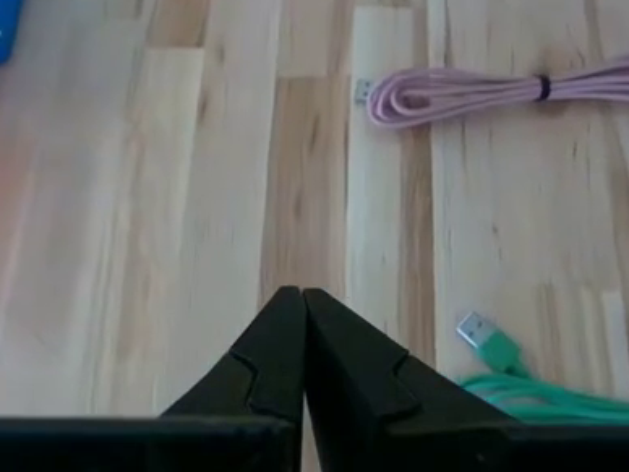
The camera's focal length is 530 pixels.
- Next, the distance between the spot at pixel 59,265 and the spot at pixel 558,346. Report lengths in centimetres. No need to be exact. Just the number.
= 26
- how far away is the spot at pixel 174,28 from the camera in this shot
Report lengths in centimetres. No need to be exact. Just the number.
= 32
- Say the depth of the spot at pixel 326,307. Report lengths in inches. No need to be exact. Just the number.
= 4
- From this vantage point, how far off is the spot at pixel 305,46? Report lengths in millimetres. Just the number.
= 315
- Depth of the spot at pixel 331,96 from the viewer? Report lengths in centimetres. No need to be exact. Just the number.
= 30
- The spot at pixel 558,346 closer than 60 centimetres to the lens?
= Yep
